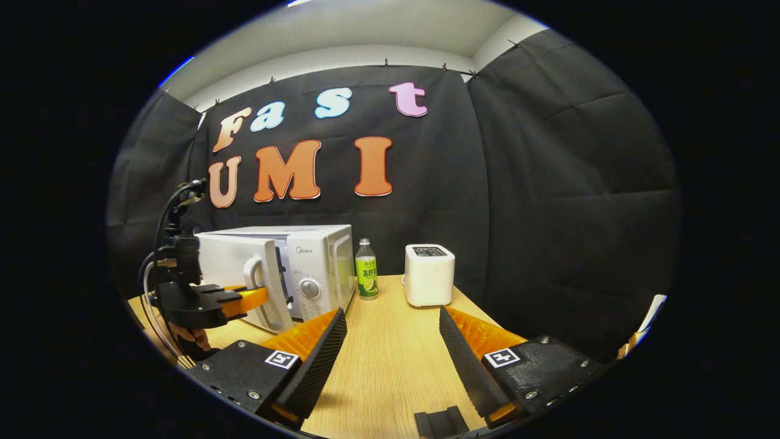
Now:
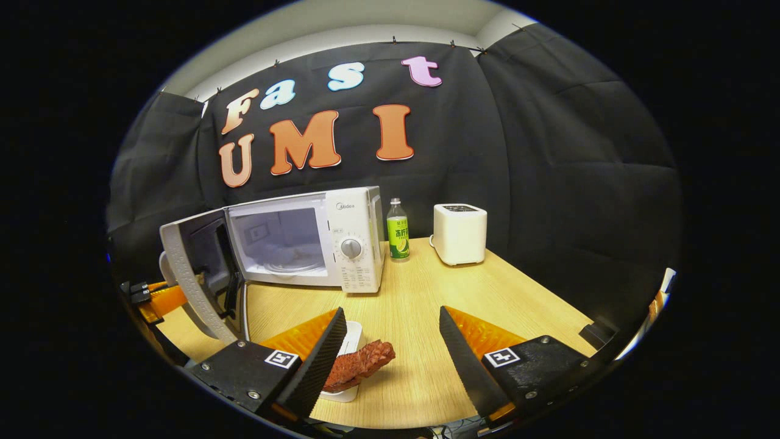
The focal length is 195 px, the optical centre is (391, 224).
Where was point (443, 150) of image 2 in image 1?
[421, 185]
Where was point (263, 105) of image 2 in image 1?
[253, 126]
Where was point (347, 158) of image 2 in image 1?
[326, 191]
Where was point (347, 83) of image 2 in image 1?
[333, 111]
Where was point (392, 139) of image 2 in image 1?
[372, 174]
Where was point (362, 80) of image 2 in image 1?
[348, 108]
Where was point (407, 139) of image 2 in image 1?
[387, 174]
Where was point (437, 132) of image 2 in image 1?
[417, 166]
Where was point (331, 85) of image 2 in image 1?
[318, 112]
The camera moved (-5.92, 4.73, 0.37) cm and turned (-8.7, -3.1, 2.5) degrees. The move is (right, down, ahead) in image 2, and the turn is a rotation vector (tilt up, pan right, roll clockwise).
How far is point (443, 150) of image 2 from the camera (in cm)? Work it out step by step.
Match in image 1: (421, 185)
Lens distortion: too large to triangulate
Estimated depth ≈ 75.4 cm
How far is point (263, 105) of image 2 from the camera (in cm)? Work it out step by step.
Match in image 1: (253, 126)
Lens distortion: too large to triangulate
Estimated depth ≈ 68.7 cm
